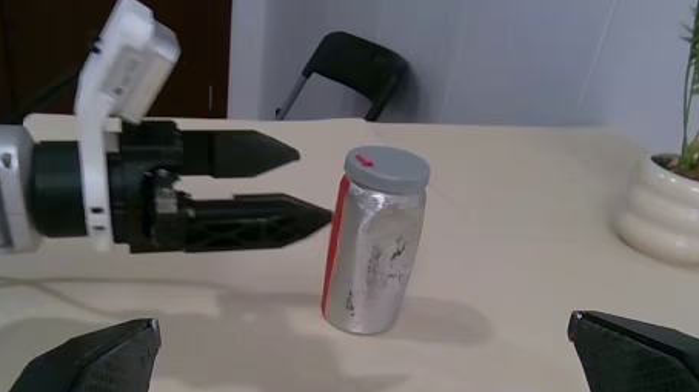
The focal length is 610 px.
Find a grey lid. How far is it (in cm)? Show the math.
Pixel: (381, 168)
Endpoints: (345, 163), (429, 175)
Apparent size = sqrt((429 - 345)^2 + (175 - 163)^2) = 85 px
Physical size ≈ 4.8 cm
Distance = focal length * physical size / apparent size = 610 * 4.8 / 85 = 34.4 cm
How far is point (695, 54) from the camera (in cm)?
48.5
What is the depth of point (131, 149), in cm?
28.1
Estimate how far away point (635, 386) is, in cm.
8.5
